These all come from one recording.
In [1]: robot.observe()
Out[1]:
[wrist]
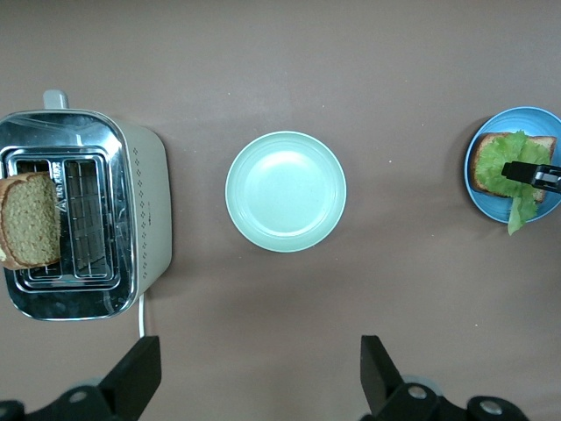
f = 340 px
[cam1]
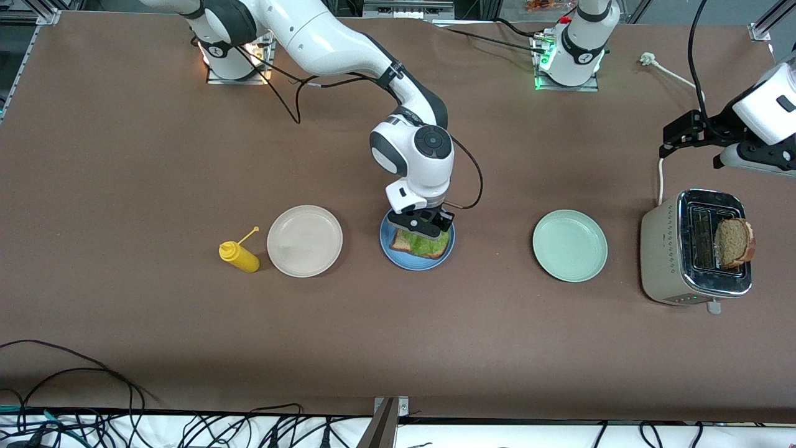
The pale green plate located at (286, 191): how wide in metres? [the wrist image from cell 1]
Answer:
0.200m.
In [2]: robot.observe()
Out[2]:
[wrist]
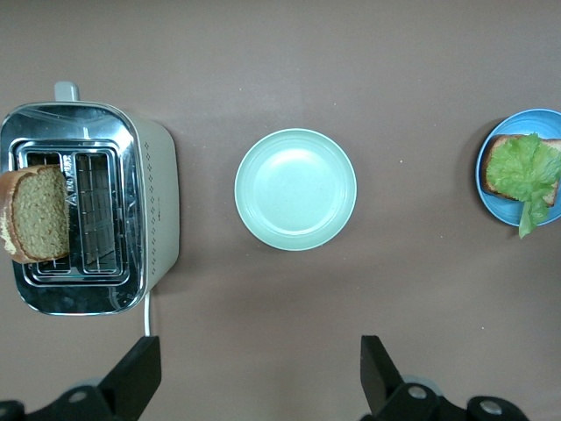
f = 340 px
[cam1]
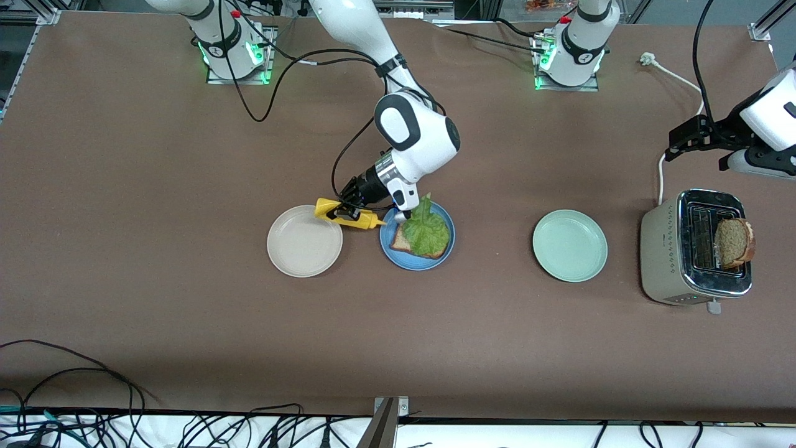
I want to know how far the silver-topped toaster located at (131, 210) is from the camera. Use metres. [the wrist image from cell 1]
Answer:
0.401m.
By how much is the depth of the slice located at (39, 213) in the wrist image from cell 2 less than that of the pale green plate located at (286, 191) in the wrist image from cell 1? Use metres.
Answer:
0.211m.
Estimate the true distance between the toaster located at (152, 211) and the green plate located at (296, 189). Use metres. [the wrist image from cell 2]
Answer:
0.240m.
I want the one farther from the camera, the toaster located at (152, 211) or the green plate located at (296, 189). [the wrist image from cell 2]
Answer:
The green plate.
